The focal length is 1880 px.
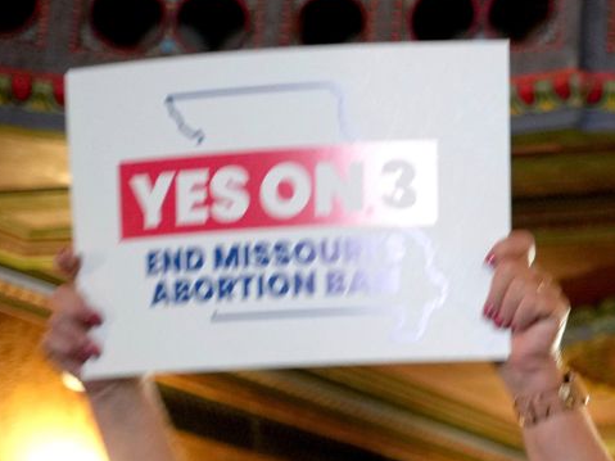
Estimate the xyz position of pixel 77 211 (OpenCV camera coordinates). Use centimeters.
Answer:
(-28, -2, 231)

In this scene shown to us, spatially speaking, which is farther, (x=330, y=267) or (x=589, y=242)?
(x=589, y=242)

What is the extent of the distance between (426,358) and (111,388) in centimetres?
50

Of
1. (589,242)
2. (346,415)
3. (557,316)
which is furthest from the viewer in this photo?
(346,415)

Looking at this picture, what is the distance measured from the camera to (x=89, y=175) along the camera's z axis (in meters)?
2.32

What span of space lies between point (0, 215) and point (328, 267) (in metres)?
6.85

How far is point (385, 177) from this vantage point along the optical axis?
7.05 ft

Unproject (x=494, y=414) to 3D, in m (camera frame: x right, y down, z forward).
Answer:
(1.31, 1.29, 13.22)

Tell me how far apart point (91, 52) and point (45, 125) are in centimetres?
40

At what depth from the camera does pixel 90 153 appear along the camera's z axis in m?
2.31

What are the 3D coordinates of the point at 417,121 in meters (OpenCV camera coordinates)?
(0.13, -0.12, 2.14)

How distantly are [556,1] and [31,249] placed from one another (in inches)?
126

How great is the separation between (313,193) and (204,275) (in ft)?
0.54

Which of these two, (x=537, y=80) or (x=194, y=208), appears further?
(x=537, y=80)

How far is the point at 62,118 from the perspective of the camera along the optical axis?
24.3 ft

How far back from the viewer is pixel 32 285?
379 inches

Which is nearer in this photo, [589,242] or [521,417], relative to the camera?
[521,417]

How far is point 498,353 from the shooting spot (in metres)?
2.04

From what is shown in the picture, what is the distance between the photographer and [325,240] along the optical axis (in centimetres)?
218

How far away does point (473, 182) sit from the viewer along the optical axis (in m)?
2.12

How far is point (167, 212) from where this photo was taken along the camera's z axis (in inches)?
89.0

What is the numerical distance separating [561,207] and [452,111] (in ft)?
21.1

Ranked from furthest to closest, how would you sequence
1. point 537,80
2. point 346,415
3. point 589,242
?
point 346,415 > point 589,242 > point 537,80
